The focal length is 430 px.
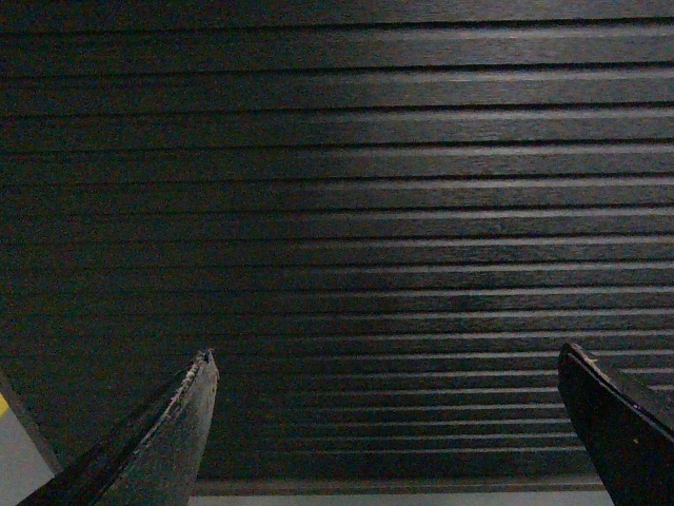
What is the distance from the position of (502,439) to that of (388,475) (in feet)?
0.470

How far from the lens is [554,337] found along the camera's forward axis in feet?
1.200

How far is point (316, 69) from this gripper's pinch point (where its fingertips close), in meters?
0.204

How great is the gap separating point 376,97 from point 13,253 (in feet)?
0.933

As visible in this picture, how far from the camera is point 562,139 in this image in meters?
0.275

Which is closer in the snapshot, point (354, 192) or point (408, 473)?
point (354, 192)

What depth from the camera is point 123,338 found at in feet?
1.147

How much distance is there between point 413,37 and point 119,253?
25.2 centimetres

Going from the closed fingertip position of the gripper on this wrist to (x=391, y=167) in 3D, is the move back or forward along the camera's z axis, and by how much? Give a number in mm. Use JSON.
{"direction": "forward", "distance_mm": 180}

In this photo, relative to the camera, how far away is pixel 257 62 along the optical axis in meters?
0.247

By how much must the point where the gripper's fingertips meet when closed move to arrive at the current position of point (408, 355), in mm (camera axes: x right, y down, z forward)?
(45, 61, 269)

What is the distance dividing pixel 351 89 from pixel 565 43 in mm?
127

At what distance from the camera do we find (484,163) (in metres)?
0.280

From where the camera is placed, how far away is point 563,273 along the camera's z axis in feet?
1.059

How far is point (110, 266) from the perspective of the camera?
319 mm

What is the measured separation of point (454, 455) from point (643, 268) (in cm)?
25.6

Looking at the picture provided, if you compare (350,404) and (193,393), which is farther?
(350,404)

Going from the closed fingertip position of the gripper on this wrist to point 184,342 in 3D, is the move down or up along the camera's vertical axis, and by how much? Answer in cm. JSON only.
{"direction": "down", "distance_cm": 4.7}

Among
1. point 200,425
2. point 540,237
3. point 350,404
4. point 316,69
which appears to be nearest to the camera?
point 200,425

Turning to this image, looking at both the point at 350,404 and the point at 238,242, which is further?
the point at 350,404

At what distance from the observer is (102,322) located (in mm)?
341

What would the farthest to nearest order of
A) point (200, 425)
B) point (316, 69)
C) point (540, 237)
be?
1. point (540, 237)
2. point (316, 69)
3. point (200, 425)

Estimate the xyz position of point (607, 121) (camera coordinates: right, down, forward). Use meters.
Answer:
(0.166, -0.089, 0.268)

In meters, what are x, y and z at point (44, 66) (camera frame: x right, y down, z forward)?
(-0.180, -0.115, 0.248)

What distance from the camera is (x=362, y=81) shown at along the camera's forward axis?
0.252 meters

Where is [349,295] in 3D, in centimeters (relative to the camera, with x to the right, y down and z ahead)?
(0.2, 2.7, 33.4)

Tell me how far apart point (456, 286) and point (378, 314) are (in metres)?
0.066
